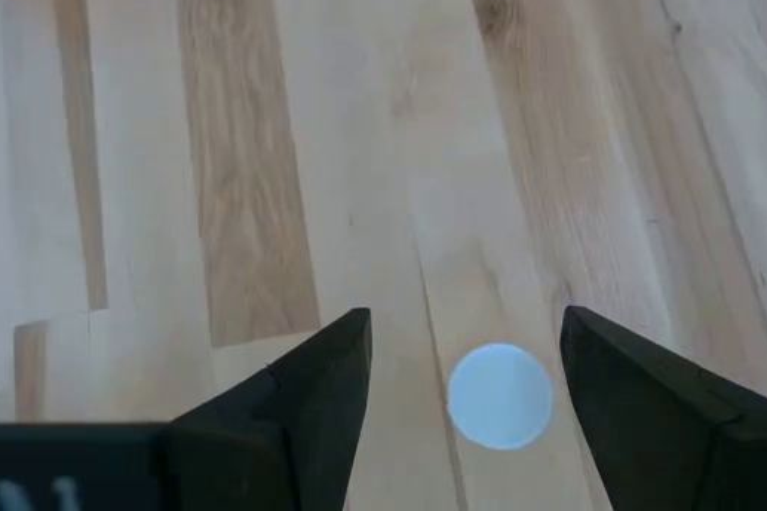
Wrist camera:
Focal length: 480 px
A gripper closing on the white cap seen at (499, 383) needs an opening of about 1 in.
